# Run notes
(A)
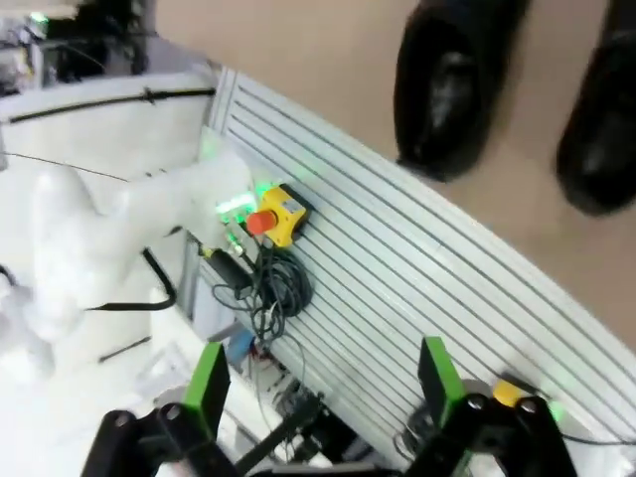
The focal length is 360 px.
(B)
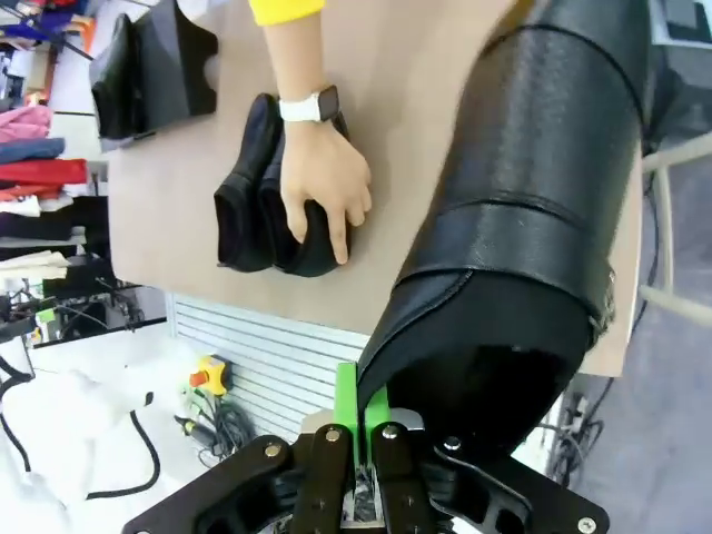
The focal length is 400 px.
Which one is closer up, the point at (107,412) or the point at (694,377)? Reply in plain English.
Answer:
The point at (107,412), it seems.
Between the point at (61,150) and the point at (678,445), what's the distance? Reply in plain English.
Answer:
Just about 289.2 centimetres.
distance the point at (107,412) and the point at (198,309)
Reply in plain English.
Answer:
Somewhere around 36.9 centimetres.
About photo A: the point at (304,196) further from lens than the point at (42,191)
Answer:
yes
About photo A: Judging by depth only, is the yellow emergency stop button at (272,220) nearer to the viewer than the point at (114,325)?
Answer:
yes
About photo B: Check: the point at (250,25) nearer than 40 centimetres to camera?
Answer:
no
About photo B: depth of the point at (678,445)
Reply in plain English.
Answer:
I'd say 95.8 centimetres.
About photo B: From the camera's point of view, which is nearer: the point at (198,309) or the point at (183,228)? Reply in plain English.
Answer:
The point at (183,228) is closer.
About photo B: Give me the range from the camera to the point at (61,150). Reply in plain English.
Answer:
I'd estimate 158.3 centimetres.
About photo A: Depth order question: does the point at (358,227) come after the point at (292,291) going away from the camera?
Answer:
no
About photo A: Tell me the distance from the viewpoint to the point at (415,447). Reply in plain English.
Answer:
That's 59.7 centimetres.
